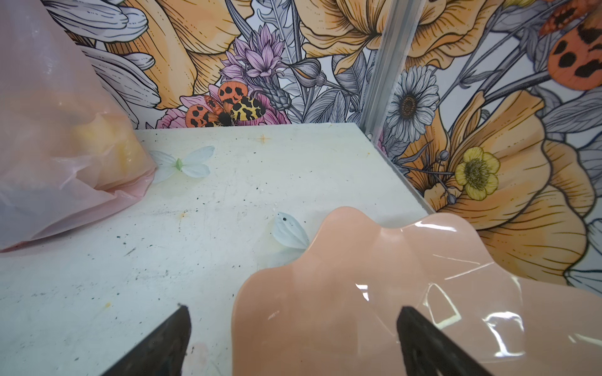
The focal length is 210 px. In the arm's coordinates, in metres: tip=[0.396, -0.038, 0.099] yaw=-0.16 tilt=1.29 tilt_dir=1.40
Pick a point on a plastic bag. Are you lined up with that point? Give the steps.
Plastic bag: at (78, 166)
Where the gripper would land, going straight down: (291, 364)
Error right in the image ≈ -0.217 m
Error up in the image ≈ 0.135 m
Image right, in the arm's axes = (cos(yaw), sin(yaw)) = (cos(-0.16), sin(-0.16)) = (0.987, -0.159)
Image up, in the arm's axes = (-sin(yaw), cos(yaw)) = (0.159, 0.987)
Move = error right · image right + error up · image up = -0.217 · (0.987, -0.159) + 0.135 · (0.159, 0.987) = (-0.193, 0.168) m
New position = tip + move = (0.396, -0.038) + (-0.193, 0.168) = (0.203, 0.130) m
Distance to move = √((-0.193)² + 0.168²) = 0.256 m
Lined up (within 0.02 m)? 0.256 ≥ 0.02, so no
